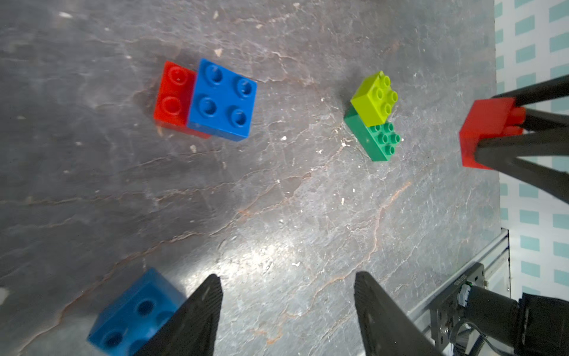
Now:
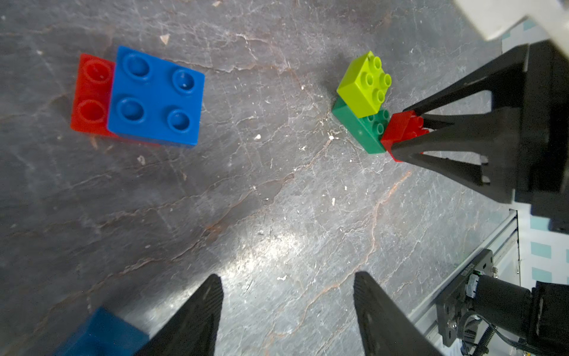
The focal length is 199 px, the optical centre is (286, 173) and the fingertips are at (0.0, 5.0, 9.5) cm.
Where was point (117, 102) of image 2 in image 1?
[199, 100]
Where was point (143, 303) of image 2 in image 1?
[185, 269]
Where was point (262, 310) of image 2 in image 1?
[278, 290]
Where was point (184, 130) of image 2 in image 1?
[242, 125]
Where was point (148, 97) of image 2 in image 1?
[220, 98]
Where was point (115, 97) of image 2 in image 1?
[197, 96]
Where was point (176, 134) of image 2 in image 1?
[236, 128]
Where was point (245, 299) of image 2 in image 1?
[265, 279]
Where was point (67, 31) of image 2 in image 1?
[149, 41]
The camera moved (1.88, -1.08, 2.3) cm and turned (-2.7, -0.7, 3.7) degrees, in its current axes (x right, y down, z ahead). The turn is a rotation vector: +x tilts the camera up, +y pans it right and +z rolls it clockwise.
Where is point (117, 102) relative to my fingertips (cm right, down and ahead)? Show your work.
Same point in image 1: (199, 100)
Lens distortion: small
With the camera's turn undone = (199, 100) rotated by (2.7, 0.7, -3.7) degrees = (195, 95)
Shift in x = 195 - 117 = 78 px
Pixels from centre = 195 - 286 = -91 px
Depth = (focal length * move right - pixels from centre * move ahead) / shift = (199 * 1.88 - (-91) * 2.3) / 78 = (374.12 - (-209.3)) / 78 = 583.42 / 78 = 7.5 cm
Right of the camera: about -6.4 cm
Down from the camera: about -2.5 cm
From the fingertips = (right, down, depth) - fingertips = (-6.4, -2.5, 7.5) - (0.0, 5.0, 9.5) = (-6.4, -7.5, -2.0) cm
Would the fingertips close on that exact spot? no
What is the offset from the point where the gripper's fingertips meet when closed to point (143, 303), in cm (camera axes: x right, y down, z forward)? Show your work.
Same point in image 1: (185, 269)
Lens distortion: small
With the camera's turn undone = (185, 269) rotated by (2.7, 0.7, -3.7) degrees = (196, 263)
Shift in x = 196 - 143 = 53 px
Pixels from centre = 196 - 286 = -90 px
Depth = (focal length * move right - pixels from centre * move ahead) / shift = (199 * 1.88 - (-90) * 2.3) / 53 = (374.12 - (-207)) / 53 = 581.12 / 53 = 11.0 cm
Right of the camera: about -7.9 cm
Down from the camera: about 6.8 cm
From the fingertips = (right, down, depth) - fingertips = (-7.9, 6.8, 11.0) - (0.0, 5.0, 9.5) = (-7.9, 1.8, 1.5) cm
Would the fingertips close on that exact spot? no
